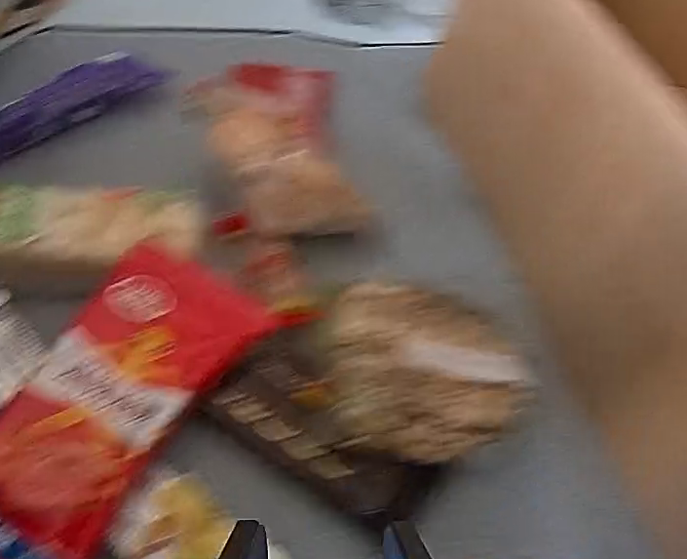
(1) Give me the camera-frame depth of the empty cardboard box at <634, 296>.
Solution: I'd estimate 284mm.
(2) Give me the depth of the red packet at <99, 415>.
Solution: I'd estimate 233mm.
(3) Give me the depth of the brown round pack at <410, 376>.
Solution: I'd estimate 253mm.
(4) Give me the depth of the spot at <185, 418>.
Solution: I'd estimate 243mm.
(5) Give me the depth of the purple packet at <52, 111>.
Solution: I'd estimate 337mm.
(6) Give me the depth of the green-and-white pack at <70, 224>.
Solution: I'd estimate 280mm.
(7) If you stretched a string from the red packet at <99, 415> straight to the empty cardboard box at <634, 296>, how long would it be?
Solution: I get 213mm.
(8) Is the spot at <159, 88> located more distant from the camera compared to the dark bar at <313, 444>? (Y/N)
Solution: Y
